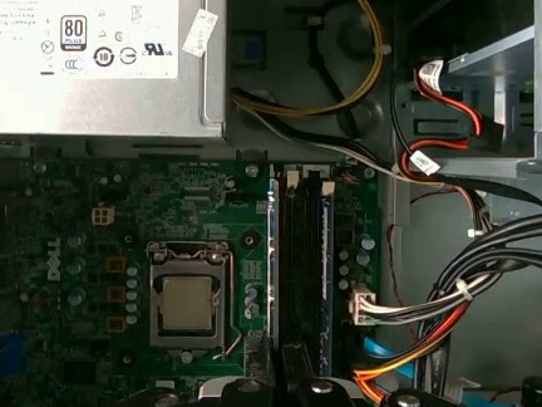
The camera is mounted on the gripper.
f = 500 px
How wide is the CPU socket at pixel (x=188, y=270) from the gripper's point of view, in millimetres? about 46 mm
